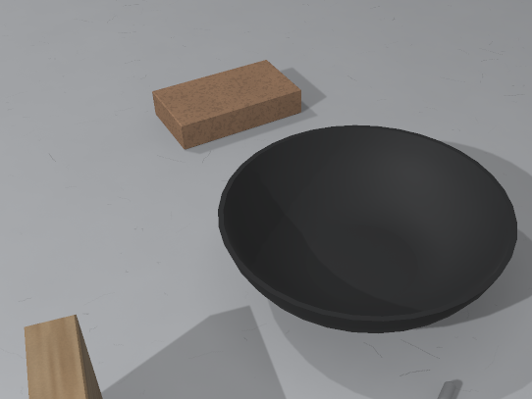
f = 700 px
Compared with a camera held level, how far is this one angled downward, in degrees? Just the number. 40
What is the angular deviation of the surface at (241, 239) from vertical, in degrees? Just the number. 35
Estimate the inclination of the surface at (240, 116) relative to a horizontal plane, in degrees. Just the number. 90
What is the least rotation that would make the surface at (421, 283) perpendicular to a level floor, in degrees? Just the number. 85
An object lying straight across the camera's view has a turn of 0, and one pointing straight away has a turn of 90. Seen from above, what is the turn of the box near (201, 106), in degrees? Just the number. 29
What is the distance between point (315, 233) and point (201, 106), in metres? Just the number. 0.146
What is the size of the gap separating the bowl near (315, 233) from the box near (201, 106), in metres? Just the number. 0.086
